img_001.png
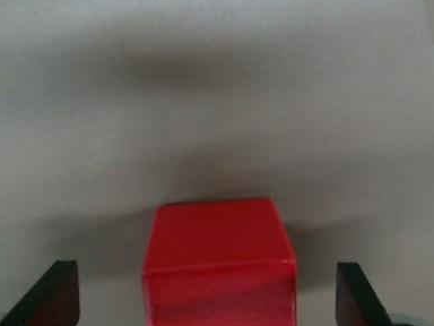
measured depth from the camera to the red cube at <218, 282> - 137 mm.
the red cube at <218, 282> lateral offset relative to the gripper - 5 mm right.
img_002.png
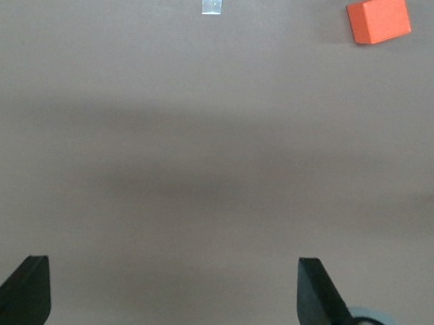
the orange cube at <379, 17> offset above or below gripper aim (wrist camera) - 137 mm up.
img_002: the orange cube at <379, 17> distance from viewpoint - 480 mm.
